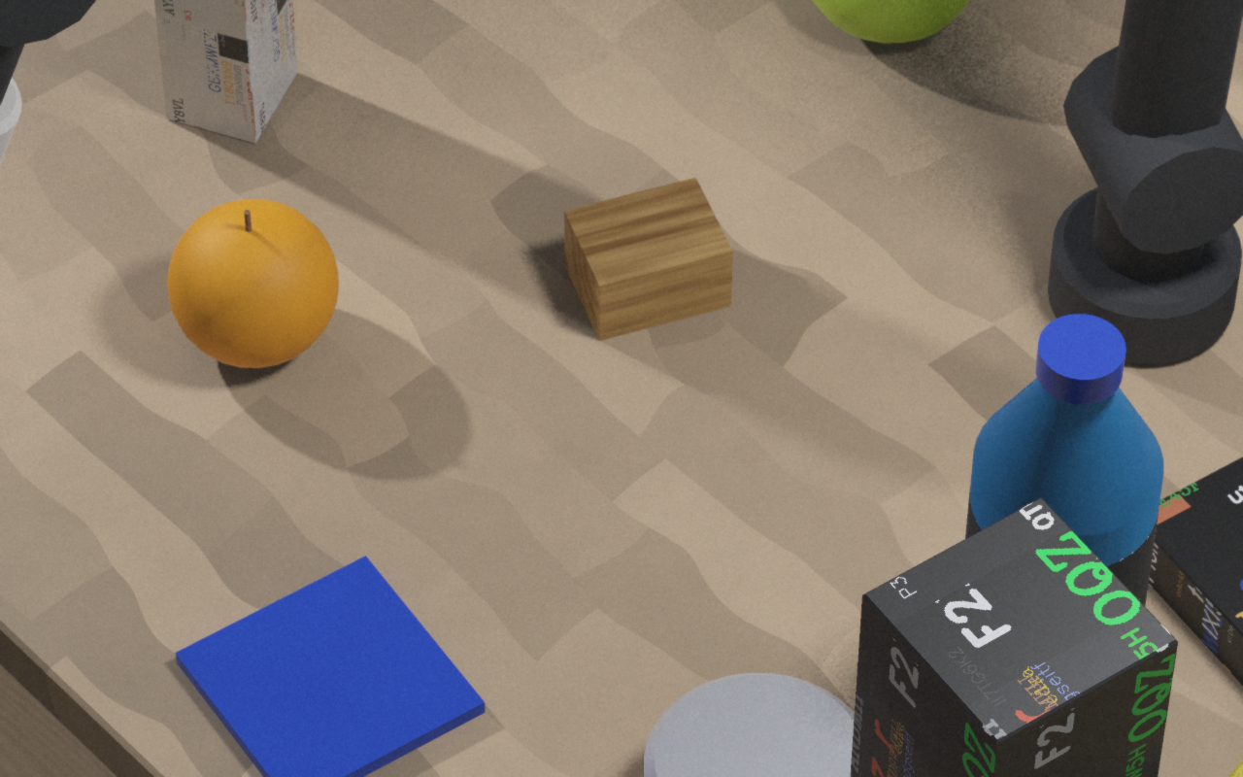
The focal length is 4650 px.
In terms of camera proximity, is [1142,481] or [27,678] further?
[27,678]

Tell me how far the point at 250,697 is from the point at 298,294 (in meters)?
0.171

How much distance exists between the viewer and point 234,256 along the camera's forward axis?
5.929ft

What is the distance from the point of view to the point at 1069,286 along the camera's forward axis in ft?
6.034

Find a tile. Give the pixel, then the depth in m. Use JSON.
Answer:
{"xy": [330, 679], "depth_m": 1.740}

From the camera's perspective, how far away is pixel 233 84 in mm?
1908

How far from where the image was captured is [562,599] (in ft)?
5.819

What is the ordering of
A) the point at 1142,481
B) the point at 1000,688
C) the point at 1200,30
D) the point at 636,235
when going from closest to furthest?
the point at 1000,688 → the point at 1142,481 → the point at 1200,30 → the point at 636,235

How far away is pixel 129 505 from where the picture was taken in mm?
1804

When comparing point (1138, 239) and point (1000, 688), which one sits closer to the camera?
point (1000, 688)

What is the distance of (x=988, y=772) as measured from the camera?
1.468 m

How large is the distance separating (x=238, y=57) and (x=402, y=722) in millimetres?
317

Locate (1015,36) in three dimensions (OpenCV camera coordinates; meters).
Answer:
(0.167, -0.149, 1.973)

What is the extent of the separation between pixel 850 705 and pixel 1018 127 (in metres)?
0.311

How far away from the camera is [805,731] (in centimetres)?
168.9

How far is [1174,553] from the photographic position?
5.757 feet

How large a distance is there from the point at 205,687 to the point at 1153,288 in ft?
1.333

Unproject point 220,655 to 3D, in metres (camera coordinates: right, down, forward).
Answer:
(-0.151, 0.100, 1.748)
